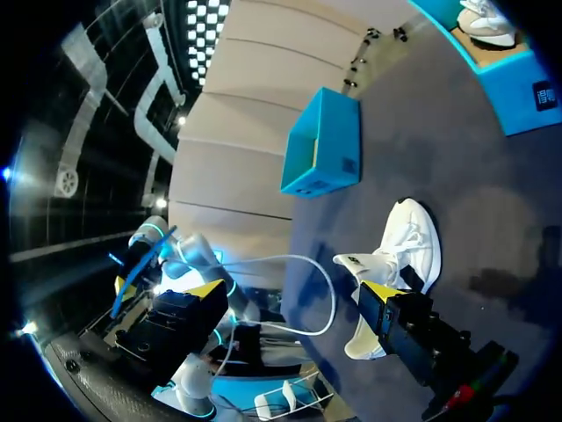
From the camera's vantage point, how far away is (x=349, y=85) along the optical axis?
199.6 cm

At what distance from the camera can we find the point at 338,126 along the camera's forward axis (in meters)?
0.479

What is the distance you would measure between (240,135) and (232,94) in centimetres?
69.4

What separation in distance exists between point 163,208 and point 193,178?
4.443m

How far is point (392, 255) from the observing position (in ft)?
0.802

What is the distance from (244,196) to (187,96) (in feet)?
17.009

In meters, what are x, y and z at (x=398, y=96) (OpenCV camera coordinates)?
(0.266, -0.305, 0.341)

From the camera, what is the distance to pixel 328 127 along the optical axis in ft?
1.536

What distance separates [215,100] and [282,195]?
145.4 cm

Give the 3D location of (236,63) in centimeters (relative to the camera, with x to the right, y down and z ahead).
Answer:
(-69.8, -186.9, 160.9)

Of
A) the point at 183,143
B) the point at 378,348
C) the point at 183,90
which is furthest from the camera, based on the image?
the point at 183,90

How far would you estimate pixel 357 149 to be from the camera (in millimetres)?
496

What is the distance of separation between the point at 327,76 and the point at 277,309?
3.129 metres

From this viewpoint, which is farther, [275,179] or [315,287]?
[275,179]

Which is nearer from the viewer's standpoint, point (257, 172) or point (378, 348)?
point (378, 348)

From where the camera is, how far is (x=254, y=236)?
6.640ft

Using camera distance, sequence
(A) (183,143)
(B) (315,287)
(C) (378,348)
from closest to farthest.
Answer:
(C) (378,348)
(B) (315,287)
(A) (183,143)

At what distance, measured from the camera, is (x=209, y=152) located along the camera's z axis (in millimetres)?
1706

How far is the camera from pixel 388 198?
37.7cm

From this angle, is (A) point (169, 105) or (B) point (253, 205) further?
(A) point (169, 105)

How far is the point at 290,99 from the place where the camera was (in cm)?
201.5

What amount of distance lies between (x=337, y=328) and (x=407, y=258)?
0.351 m

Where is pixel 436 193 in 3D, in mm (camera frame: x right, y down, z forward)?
(253, -40, 254)
